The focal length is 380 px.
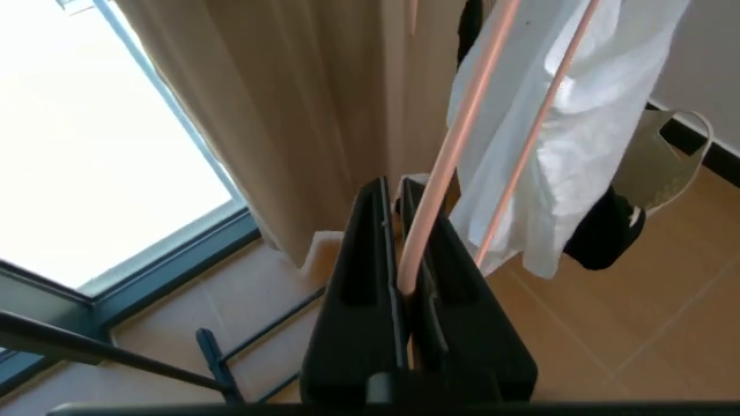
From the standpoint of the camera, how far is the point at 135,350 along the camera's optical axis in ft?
3.741

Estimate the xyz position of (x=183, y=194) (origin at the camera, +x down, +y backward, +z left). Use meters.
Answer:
(-0.042, -1.153, 0.554)

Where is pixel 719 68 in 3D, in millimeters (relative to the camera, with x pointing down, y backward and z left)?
(-428, -1147, -1092)

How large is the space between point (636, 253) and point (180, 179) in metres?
1.423

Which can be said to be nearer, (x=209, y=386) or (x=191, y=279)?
(x=209, y=386)

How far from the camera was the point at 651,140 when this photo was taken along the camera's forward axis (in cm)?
105.2

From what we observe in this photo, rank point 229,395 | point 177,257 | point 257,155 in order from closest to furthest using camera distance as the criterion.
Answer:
point 257,155
point 229,395
point 177,257

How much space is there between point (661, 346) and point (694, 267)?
298mm

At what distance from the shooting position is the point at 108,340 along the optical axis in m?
1.153

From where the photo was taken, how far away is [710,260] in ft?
3.775

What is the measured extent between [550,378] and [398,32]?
95.5 centimetres

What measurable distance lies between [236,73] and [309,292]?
2.383 feet

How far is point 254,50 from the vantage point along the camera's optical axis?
25.96 inches

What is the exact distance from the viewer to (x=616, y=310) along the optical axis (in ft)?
3.588

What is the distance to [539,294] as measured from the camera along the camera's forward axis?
113.5 centimetres

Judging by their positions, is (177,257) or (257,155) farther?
(177,257)

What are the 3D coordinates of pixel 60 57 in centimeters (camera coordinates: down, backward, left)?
(-29.3, -72.6, 58.7)

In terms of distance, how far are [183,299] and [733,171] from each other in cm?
188.5

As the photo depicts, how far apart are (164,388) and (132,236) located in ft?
1.508

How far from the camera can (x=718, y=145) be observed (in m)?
1.263

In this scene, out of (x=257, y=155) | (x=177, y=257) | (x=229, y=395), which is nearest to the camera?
(x=257, y=155)

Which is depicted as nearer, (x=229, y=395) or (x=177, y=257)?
(x=229, y=395)

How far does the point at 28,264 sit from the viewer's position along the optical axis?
1.000 m
